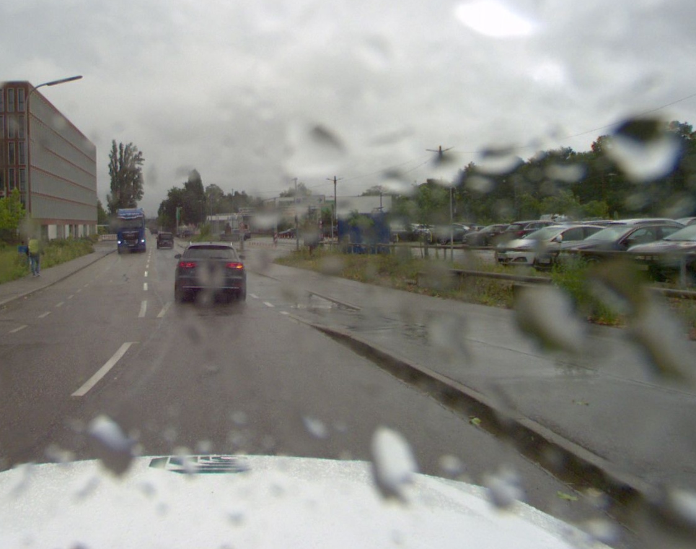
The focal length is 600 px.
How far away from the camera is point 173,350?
762 centimetres

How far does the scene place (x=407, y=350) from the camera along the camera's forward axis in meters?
7.65

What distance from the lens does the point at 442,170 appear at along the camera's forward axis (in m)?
57.2

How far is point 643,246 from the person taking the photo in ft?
49.8

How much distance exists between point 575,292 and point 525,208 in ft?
118

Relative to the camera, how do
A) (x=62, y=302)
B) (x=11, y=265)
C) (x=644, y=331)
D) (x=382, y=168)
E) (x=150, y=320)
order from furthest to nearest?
(x=382, y=168) → (x=11, y=265) → (x=62, y=302) → (x=150, y=320) → (x=644, y=331)

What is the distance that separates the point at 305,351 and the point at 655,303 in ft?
22.2

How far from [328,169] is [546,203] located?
19.8m

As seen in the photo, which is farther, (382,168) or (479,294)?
(382,168)

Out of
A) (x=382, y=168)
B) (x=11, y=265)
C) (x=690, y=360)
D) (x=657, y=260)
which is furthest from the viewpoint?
(x=382, y=168)

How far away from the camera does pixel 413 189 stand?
23.2 metres

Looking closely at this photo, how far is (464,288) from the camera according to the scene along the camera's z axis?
15693mm

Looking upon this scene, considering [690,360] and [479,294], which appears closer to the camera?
[690,360]

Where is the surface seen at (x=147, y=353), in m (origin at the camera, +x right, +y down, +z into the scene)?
(-2.54, 1.00, 7.30)

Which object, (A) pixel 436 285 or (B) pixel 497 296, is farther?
(A) pixel 436 285

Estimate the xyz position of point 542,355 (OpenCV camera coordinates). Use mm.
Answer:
(1944, 835, 7335)

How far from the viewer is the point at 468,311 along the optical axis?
1183cm

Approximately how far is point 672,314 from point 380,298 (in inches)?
253

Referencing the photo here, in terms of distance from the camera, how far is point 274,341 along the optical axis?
339 inches

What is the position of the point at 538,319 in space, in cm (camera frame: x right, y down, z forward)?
(281, 66, 1074)

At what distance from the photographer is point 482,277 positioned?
52.4 feet

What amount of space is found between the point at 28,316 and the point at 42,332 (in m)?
2.56

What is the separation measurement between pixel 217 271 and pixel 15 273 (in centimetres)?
1264
